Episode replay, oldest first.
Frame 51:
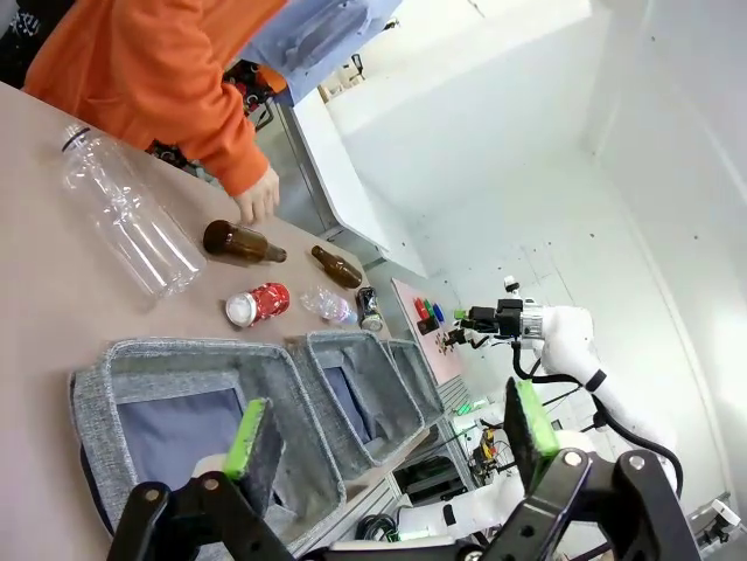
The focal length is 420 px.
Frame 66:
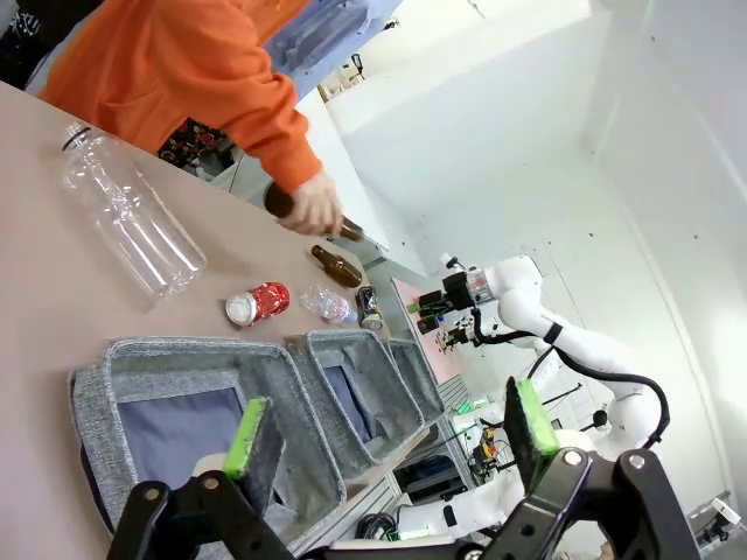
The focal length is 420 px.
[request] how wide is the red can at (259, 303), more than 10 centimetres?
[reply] no
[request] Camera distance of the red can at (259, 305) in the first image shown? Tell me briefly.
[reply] Its depth is about 60 centimetres.
